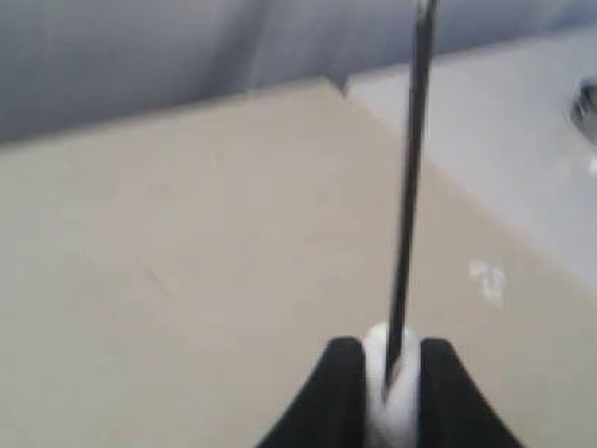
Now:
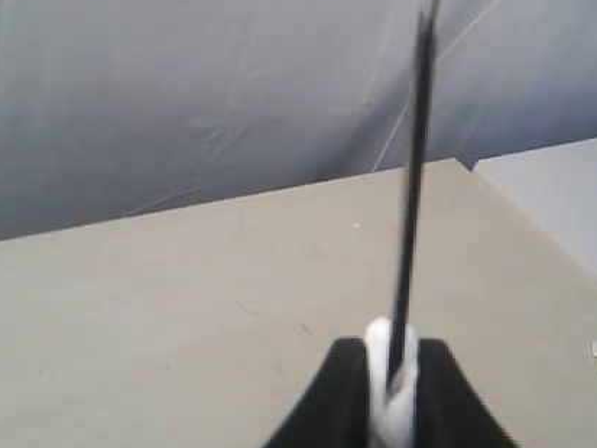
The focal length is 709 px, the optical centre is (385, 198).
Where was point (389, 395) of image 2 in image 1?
moved
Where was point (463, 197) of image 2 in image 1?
[336, 127]
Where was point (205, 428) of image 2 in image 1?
[26, 384]
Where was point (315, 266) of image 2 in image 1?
[165, 207]
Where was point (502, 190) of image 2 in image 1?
[379, 118]
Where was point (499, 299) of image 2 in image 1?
[372, 226]
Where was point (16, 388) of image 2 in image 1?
out of view
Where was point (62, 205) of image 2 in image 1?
out of view
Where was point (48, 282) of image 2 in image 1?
out of view
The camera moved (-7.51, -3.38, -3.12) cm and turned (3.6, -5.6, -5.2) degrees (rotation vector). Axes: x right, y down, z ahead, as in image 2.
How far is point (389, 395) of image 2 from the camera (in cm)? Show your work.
Match in image 1: it moved, so can't triangulate
Depth by eye ~ 9.8 cm
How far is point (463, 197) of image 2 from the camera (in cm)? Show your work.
Match in image 1: (336, 127)
Lens distortion: small
Without the rotation = (336, 127) rotated by (-3.6, 5.6, 5.2) degrees = (410, 171)
Shift in x = 410 - 463 = -53 px
Pixels from centre = 410 - 385 = 25 px
Depth = (focal length * move right - pixels from centre * move ahead) / shift = (709 * (-7.51) - 25 * (-3.12)) / (-53) = (-5324.59 - (-78)) / (-53) = -5246.59 / (-53) = 99.0 cm
